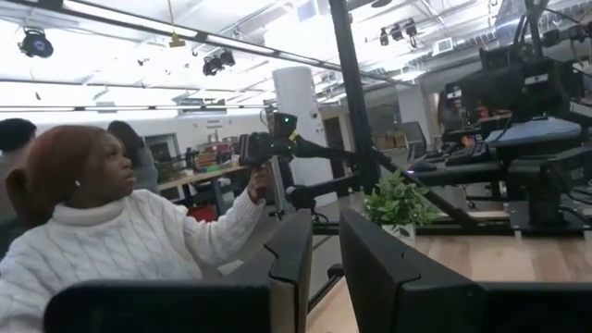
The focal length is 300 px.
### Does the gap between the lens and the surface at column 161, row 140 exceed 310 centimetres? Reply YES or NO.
YES

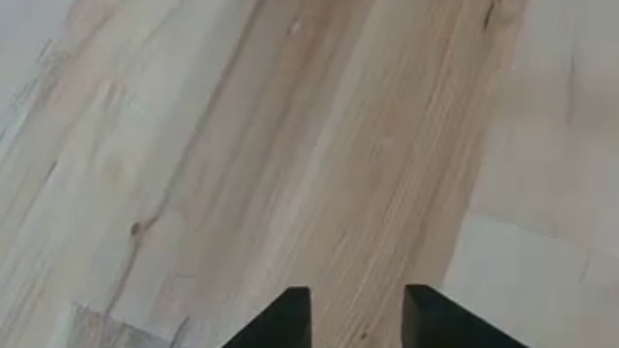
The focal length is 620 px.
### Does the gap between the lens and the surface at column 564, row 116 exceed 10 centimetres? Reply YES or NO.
YES

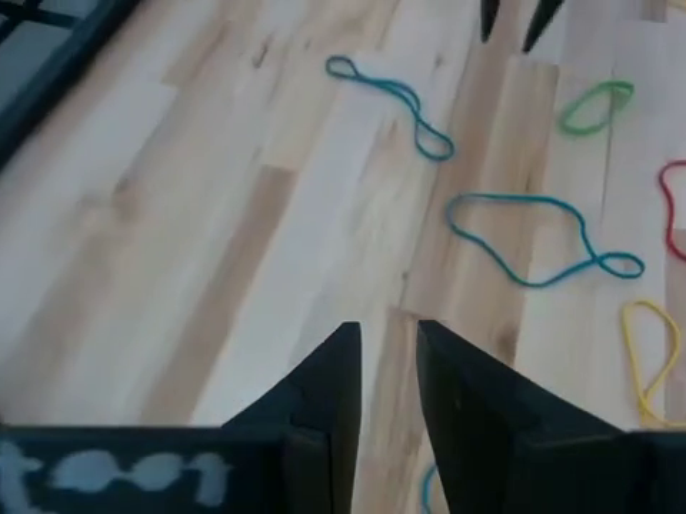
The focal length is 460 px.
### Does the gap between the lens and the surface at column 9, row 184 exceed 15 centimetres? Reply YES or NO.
YES

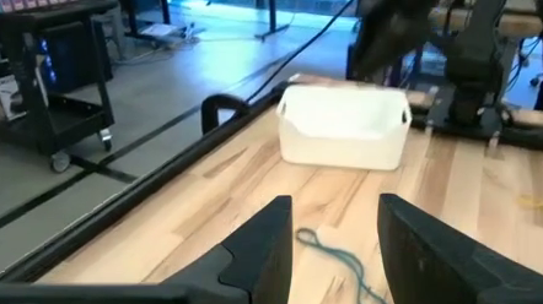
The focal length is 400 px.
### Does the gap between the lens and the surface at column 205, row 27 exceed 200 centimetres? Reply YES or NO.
YES

